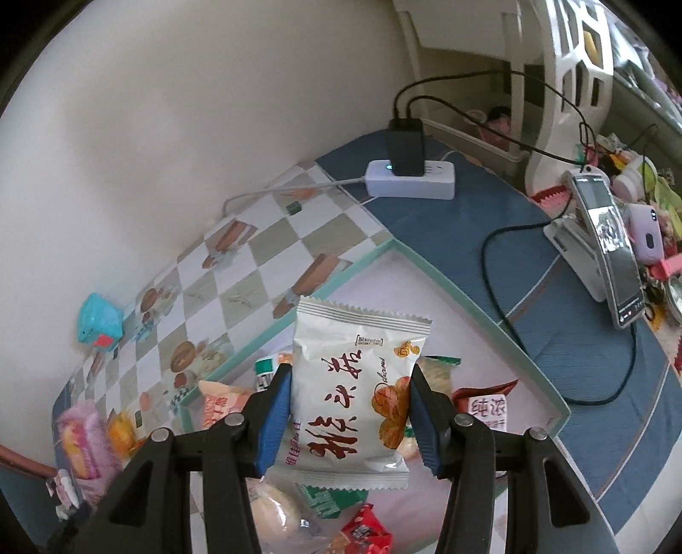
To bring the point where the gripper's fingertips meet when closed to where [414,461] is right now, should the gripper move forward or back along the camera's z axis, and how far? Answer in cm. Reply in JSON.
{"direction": "forward", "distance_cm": 4.5}

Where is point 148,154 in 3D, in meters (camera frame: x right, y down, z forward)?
(-0.290, -0.215, 0.257)

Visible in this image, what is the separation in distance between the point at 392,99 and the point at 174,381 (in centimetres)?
58.8

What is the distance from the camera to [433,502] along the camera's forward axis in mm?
153

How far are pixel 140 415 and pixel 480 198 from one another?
1.814ft

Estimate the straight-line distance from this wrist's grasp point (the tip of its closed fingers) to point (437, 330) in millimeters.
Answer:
124

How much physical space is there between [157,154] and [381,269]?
1.192 feet

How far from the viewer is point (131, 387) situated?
0.294m

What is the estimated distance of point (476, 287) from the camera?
23.2 cm

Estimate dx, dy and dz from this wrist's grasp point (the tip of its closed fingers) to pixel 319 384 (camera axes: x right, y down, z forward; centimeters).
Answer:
(-1.2, -0.2, -2.6)

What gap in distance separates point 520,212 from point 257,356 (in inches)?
13.58

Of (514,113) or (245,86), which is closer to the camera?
(514,113)

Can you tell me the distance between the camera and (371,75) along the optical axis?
33.3cm

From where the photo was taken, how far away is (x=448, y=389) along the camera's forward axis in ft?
0.540

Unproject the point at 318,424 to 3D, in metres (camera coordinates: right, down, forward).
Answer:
(-0.011, 0.050, 0.096)

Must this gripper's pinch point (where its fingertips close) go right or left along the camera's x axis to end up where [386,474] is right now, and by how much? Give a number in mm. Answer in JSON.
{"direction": "right", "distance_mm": 18}

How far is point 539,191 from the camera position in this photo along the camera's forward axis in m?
0.259

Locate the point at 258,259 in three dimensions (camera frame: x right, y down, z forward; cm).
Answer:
(-11.4, -5.4, 32.8)

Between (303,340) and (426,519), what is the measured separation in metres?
0.180

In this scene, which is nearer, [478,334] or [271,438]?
[271,438]

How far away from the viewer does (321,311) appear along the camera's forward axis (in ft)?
0.387

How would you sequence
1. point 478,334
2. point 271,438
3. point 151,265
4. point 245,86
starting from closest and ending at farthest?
point 271,438 < point 478,334 < point 245,86 < point 151,265

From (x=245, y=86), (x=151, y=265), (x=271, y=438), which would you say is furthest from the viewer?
(x=151, y=265)

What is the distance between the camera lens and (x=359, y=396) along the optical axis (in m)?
0.100

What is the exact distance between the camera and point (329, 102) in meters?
0.346

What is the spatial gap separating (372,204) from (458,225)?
11.4cm

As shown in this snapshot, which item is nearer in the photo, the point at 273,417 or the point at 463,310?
the point at 273,417
